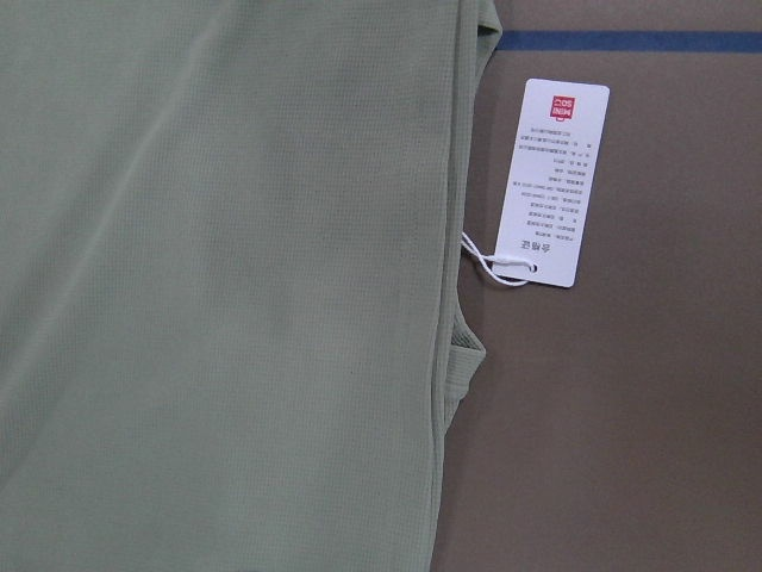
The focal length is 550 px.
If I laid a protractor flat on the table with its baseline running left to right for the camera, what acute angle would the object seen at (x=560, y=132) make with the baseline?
80°
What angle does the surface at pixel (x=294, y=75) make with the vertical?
89°
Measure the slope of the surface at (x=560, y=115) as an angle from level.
1°
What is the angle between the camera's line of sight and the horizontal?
80°
